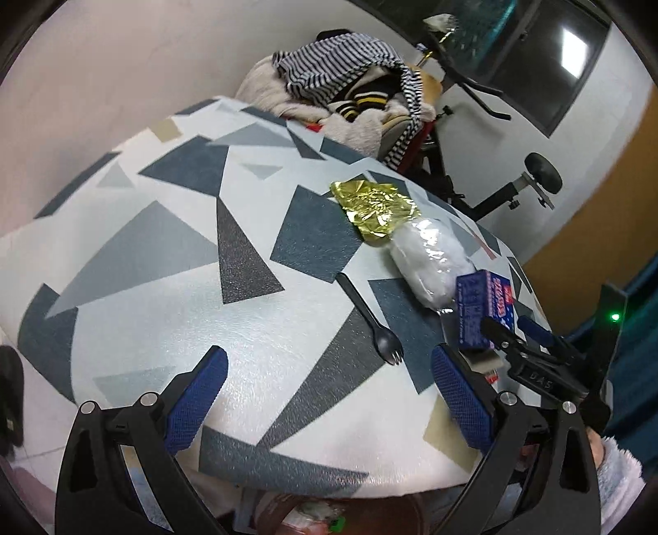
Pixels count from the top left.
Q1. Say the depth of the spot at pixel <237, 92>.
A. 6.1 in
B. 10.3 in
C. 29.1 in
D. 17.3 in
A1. C.

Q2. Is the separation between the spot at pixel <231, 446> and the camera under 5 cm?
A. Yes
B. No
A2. B.

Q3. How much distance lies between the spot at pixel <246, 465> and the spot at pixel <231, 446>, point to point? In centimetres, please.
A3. 1.6 cm

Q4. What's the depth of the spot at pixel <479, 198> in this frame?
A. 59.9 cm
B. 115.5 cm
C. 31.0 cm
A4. B.

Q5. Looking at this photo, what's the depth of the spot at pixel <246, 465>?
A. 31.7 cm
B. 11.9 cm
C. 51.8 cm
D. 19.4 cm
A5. B.

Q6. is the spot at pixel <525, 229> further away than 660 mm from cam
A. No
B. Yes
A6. B.

